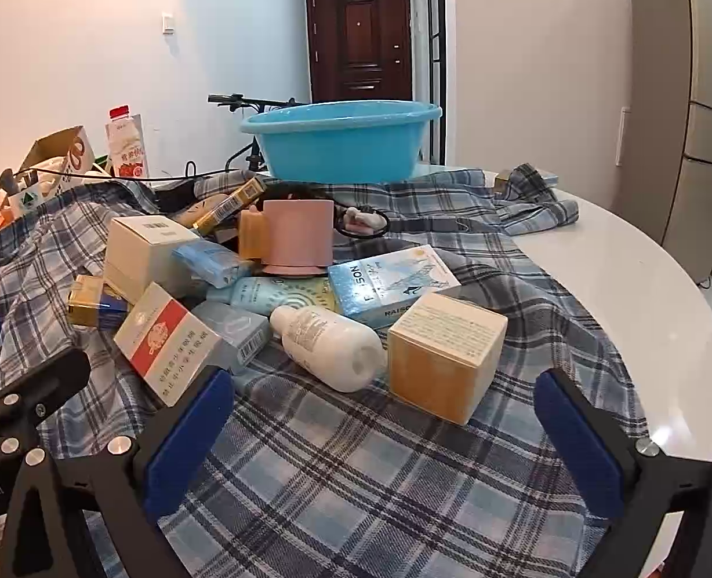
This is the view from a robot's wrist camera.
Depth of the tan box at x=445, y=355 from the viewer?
15.9 centimeters, roughly.
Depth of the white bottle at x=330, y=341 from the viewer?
18.7 centimeters, roughly.
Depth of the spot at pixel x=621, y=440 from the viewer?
6.1 centimeters, roughly.
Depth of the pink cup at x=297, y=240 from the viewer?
28.4 centimeters, roughly.
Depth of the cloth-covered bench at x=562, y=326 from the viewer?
20.1 centimeters, roughly.
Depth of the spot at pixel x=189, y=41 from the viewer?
125.4 centimeters, roughly.
